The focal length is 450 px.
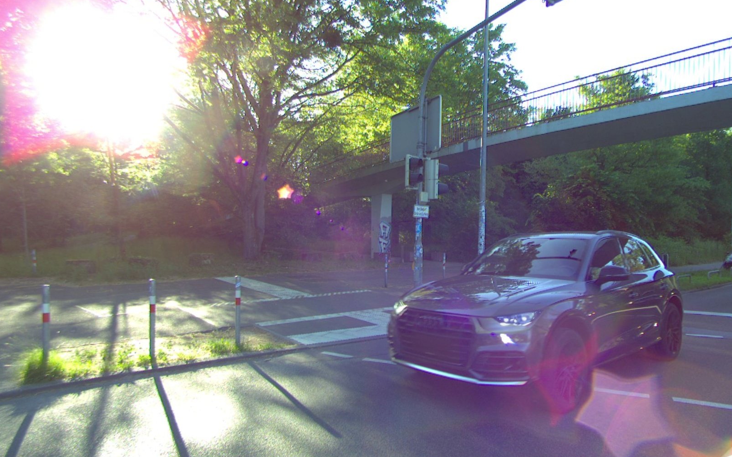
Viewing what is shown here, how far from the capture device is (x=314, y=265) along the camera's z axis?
18.3m

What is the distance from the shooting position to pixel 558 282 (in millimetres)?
4389

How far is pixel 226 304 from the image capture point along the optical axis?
9.49m

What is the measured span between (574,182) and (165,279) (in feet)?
63.4

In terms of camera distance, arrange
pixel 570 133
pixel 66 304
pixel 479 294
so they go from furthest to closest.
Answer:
pixel 570 133, pixel 66 304, pixel 479 294

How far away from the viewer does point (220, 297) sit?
10393 millimetres

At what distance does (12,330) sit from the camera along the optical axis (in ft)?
22.7

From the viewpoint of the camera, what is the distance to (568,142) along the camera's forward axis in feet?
59.6

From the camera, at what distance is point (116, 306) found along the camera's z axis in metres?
9.02

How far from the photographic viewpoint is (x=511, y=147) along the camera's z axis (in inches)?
757

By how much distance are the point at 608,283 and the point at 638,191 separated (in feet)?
67.0

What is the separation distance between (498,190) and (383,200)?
41.7 ft

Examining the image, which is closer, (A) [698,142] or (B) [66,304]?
(B) [66,304]

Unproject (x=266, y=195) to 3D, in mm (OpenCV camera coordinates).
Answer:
(-4902, -1545, 22219)

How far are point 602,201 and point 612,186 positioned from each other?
806mm

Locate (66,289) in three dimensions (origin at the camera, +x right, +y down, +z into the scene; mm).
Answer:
(-7569, 1487, 11374)

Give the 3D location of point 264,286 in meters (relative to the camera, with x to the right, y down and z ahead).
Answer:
(-2.78, 1.55, 12.37)

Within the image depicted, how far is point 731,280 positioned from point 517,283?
58.8 ft

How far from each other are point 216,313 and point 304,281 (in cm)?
535

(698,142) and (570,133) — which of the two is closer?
(570,133)

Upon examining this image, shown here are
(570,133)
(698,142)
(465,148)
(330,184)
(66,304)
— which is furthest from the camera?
(698,142)

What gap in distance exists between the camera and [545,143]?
18.4 m

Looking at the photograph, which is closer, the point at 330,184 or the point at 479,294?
the point at 479,294
